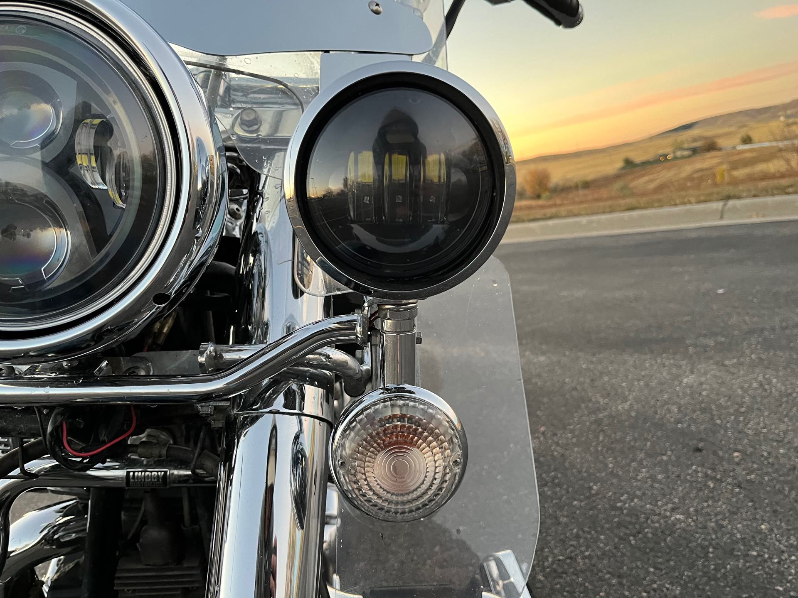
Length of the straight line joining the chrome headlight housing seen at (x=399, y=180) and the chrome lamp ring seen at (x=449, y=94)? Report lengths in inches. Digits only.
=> 2.0
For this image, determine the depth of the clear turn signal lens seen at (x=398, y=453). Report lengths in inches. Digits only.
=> 19.3
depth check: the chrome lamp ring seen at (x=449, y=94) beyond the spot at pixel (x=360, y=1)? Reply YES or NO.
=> NO
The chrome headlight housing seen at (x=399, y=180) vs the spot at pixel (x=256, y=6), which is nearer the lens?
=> chrome headlight housing seen at (x=399, y=180)
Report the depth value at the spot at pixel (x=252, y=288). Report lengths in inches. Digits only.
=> 23.8
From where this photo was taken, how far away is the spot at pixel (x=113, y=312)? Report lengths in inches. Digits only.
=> 18.3
